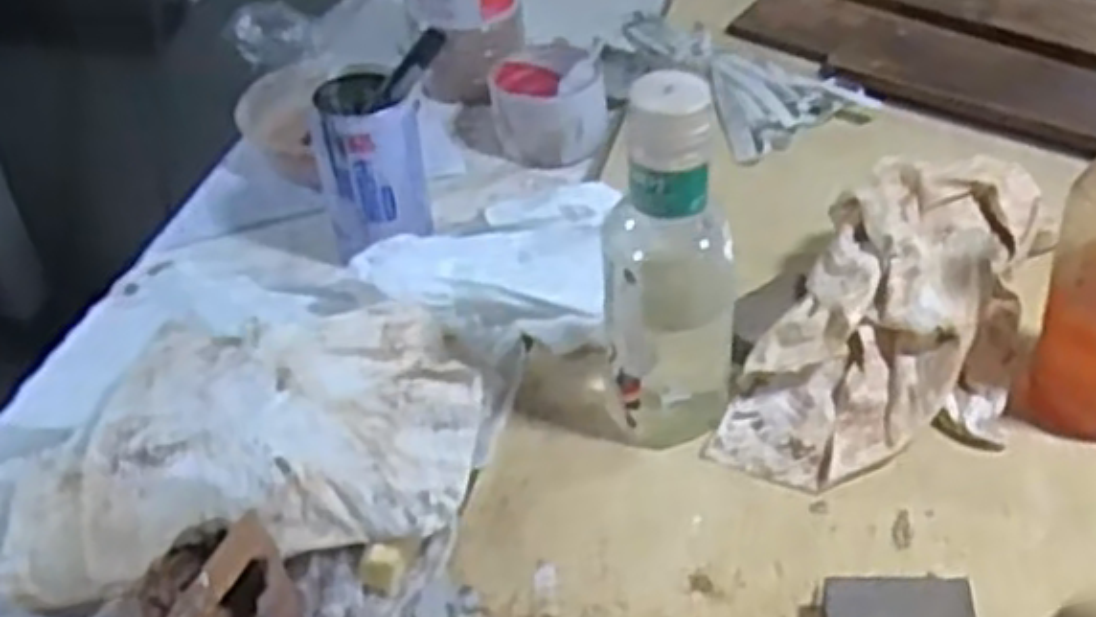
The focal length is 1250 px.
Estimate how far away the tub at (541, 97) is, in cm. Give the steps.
Edge pixels: (553, 41), (553, 169)
Physical span ≈ 9.4 cm
Span in pixels = 169 - 41 = 128 px
Distance from the camera = focal length · physical span / span in pixels = 1250 · 9.4 / 128 = 91.8 cm
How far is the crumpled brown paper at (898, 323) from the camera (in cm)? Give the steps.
Edge pixels: (704, 447), (1002, 444)
Physical span ≈ 16.7 cm
Span in pixels = √((1002 - 704)² + (447 - 444)²) = 298 px
Distance from the camera = focal length · physical span / span in pixels = 1250 · 16.7 / 298 = 70.1 cm
